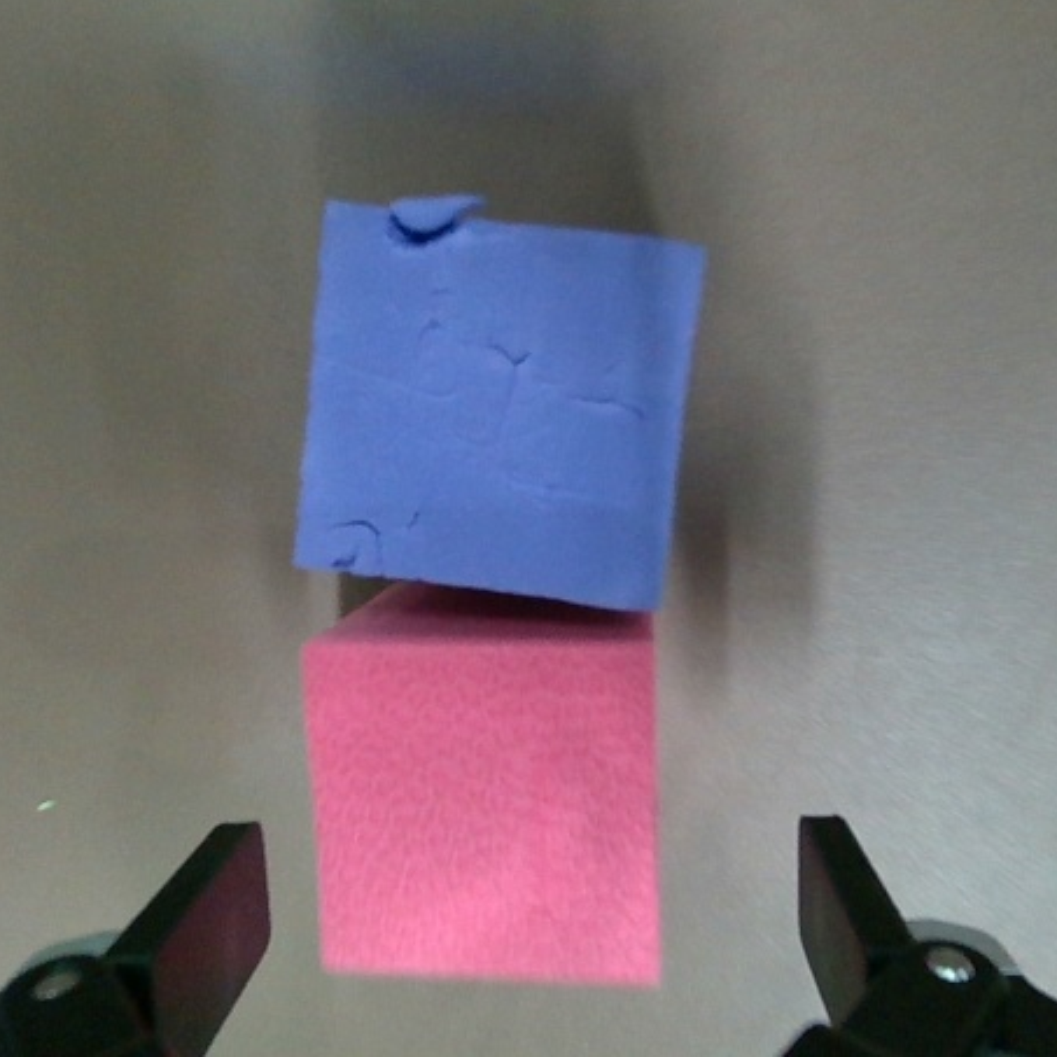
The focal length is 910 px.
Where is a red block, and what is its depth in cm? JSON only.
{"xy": [484, 789], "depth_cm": 14.8}
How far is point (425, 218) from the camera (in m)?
0.14
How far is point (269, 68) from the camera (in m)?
0.20
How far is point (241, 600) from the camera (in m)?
0.22
